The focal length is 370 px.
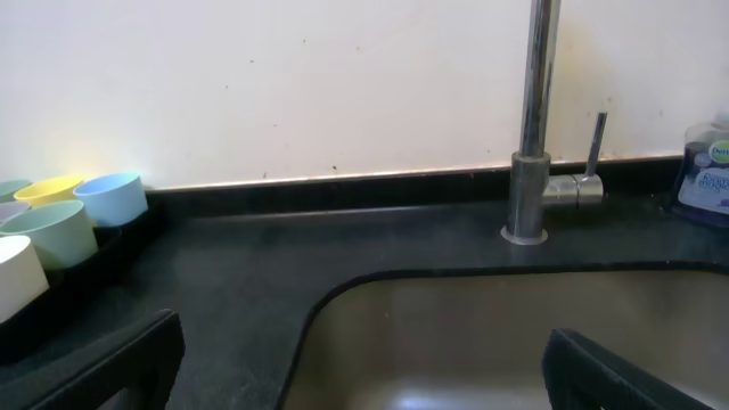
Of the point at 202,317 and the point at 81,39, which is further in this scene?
the point at 81,39

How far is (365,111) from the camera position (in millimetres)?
469

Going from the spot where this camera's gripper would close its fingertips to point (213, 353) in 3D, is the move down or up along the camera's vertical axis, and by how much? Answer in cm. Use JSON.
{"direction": "down", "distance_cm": 9.1}

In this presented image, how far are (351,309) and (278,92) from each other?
0.280 metres

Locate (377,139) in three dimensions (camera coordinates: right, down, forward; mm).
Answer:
(18, -89, 484)

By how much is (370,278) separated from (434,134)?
8.09 inches

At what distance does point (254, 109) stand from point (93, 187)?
0.787 feet

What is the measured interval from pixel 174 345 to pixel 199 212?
48.4 cm

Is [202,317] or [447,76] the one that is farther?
[447,76]

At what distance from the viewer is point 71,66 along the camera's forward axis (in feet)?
1.566

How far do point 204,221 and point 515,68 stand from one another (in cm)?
46.2

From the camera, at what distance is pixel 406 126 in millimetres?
473

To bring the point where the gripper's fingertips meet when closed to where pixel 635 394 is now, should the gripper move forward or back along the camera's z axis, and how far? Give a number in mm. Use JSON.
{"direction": "back", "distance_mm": 32}

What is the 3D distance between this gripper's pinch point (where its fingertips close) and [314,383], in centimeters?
26.1

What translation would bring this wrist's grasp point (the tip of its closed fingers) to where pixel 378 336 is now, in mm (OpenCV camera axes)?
(16, 104, 305)

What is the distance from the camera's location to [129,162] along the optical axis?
1.733ft

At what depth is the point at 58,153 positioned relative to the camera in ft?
1.750

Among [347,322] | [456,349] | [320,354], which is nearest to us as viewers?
[320,354]

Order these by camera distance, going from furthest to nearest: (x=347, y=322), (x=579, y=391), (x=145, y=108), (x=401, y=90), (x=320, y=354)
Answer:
(x=145, y=108), (x=401, y=90), (x=347, y=322), (x=320, y=354), (x=579, y=391)

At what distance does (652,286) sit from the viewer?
36.5 centimetres

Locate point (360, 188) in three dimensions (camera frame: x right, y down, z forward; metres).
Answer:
(-0.004, -0.027, 0.501)

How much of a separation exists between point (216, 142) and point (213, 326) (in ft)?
0.845

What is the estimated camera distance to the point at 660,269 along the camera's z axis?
0.358 meters

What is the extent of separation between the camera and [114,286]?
42.6 centimetres

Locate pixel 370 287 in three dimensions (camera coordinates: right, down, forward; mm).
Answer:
(8, 81, 383)

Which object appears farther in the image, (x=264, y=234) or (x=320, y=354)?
(x=264, y=234)

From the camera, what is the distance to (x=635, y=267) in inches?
14.19
